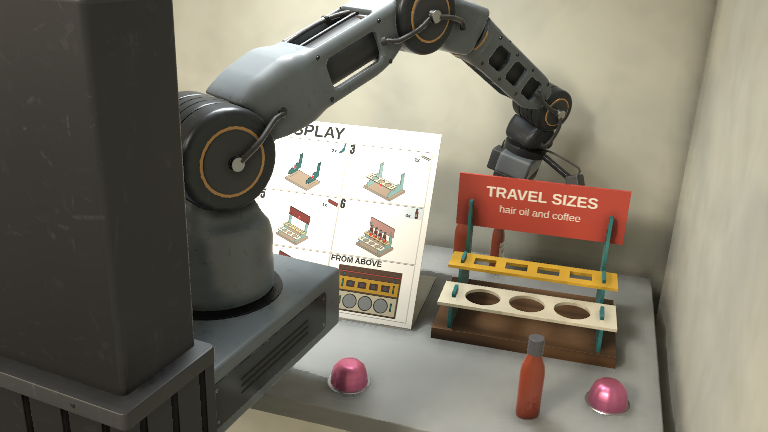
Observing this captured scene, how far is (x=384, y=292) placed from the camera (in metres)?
1.097

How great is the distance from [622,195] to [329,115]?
562 mm

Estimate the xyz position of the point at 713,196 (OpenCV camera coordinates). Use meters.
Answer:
(0.406, -0.024, 0.899)

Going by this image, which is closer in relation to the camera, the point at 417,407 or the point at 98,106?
the point at 98,106

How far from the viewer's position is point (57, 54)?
481mm

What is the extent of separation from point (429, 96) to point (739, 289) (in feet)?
2.370

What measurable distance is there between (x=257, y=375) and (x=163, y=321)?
0.195 meters

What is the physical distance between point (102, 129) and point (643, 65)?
934 mm

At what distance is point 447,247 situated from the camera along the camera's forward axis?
1387 millimetres

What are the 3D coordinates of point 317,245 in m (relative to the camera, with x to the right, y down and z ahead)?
(-0.103, 0.046, 1.132)

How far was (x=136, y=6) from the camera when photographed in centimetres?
50.2

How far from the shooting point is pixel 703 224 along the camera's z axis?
943mm

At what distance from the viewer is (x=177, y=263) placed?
596 mm

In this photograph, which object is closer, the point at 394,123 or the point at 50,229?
the point at 50,229

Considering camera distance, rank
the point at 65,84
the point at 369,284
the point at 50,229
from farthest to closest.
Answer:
the point at 369,284
the point at 50,229
the point at 65,84

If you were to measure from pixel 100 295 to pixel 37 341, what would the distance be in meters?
0.094

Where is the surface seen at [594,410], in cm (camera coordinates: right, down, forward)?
(26.4, 24.4, 91.5)

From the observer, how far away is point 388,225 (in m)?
1.114

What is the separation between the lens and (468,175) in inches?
44.55

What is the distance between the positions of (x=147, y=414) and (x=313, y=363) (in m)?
0.435

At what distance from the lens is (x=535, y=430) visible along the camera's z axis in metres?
0.874

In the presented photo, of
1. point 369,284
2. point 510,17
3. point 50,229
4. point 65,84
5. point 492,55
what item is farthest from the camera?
point 510,17

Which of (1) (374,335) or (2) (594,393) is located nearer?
(2) (594,393)
